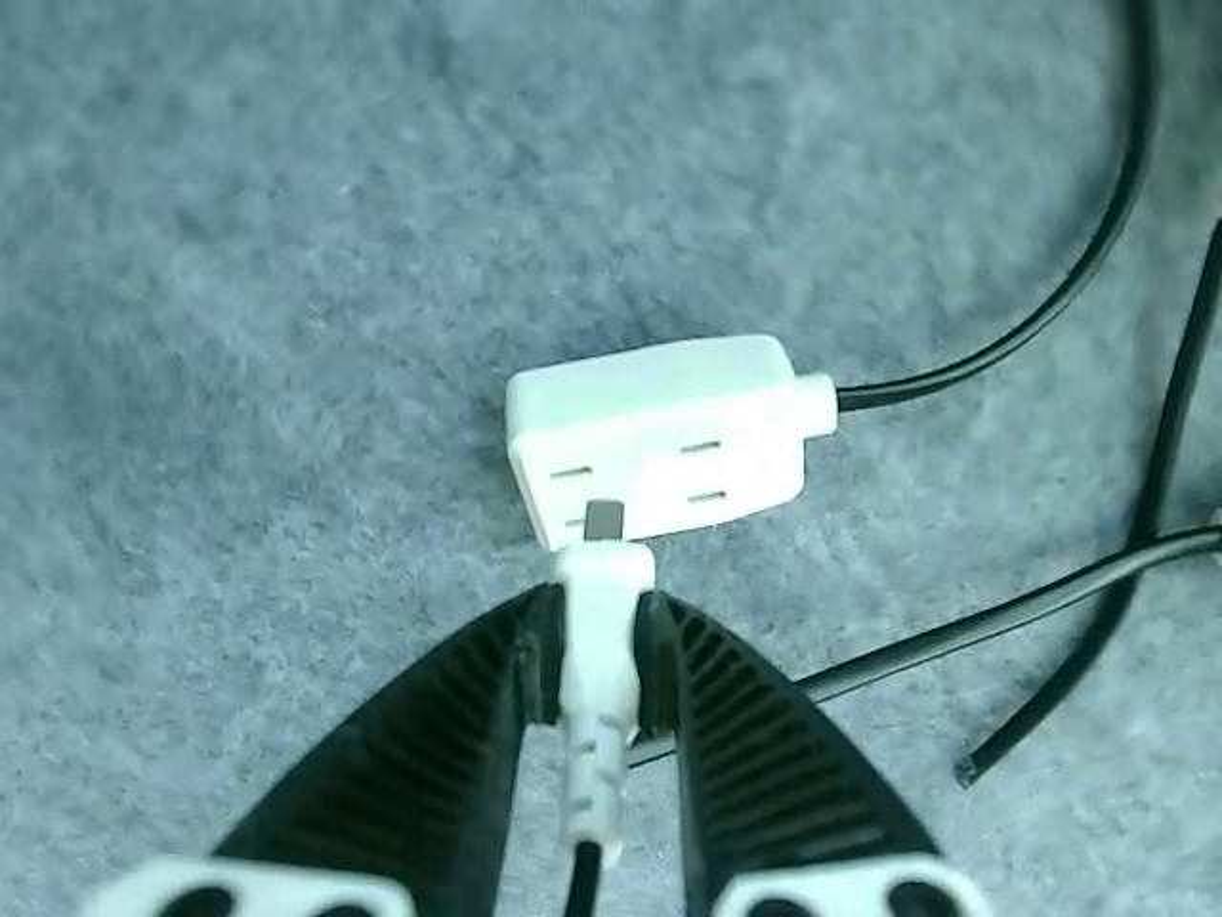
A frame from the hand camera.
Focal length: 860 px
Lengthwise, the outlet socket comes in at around 56mm.
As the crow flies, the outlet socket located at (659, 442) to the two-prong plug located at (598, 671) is 41mm.
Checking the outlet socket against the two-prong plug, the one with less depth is the two-prong plug.
